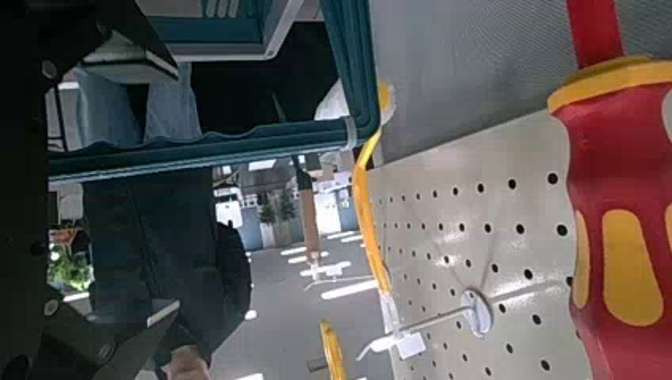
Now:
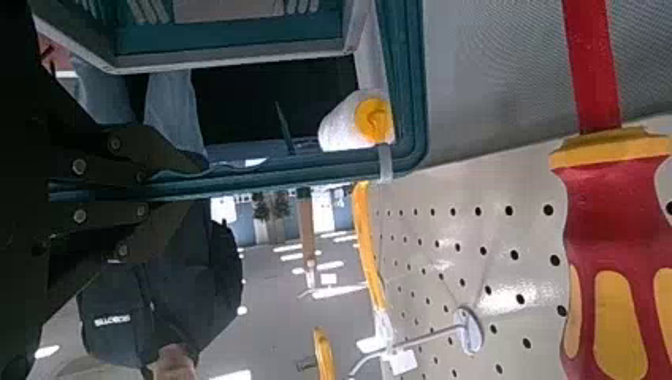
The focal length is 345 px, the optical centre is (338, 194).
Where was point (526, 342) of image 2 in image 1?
[536, 319]
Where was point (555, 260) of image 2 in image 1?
[562, 230]
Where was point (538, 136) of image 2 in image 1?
[538, 107]
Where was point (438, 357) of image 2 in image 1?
[447, 342]
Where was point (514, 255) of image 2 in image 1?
[519, 229]
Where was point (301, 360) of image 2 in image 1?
[313, 360]
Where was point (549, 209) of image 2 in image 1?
[553, 178]
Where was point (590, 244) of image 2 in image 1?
[595, 184]
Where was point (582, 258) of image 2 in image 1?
[587, 201]
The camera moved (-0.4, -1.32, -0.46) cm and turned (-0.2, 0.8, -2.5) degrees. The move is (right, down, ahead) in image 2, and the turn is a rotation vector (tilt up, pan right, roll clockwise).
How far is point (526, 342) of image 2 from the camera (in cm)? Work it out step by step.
In image 1: (536, 319)
Lens distortion: small
Corrected for the turn = (536, 319) rotated by (0.2, -0.8, 2.5) degrees = (524, 325)
Disparity in y = 325 − 342 = -17 px
Pixels from centre = 325 − 194 = 131 px
Depth = (focal length × move down − pixels from centre × move ahead) / disparity = (345 × (-1.32) − 131 × (-0.46)) / (-17) = (-455.4 − (-60.26)) / (-17) = -395.14 / (-17) = 23.2 cm
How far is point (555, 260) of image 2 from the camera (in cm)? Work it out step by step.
In image 1: (562, 230)
Lens distortion: small
Corrected for the turn = (562, 230) rotated by (0.2, -0.8, 2.5) degrees = (553, 238)
Disparity in y = 238 − 260 = -22 px
Pixels from centre = 238 − 194 = 44 px
Depth = (focal length × move down − pixels from centre × move ahead) / disparity = (345 × (-1.32) − 44 × (-0.46)) / (-22) = (-455.4 − (-20.24)) / (-22) = -435.16 / (-22) = 19.8 cm
